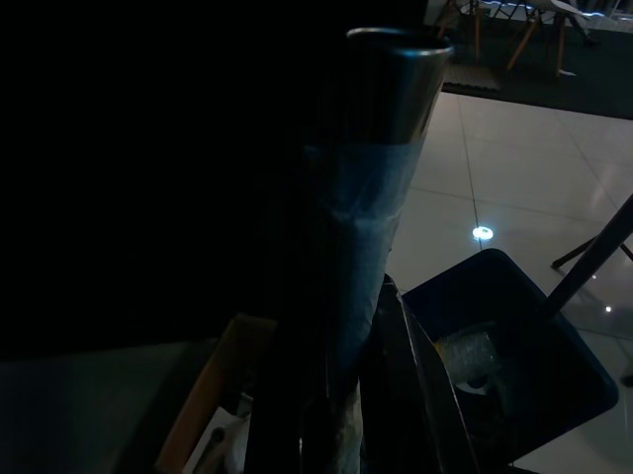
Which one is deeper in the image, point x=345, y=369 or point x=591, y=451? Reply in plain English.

Between point x=591, y=451 and point x=345, y=369, the object deeper in the scene is point x=591, y=451.

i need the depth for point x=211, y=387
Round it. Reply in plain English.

The estimated depth of point x=211, y=387 from the camera is 28 in.

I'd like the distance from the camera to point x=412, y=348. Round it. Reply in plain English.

From the viewpoint of this photo, point x=412, y=348 is 3 in away.

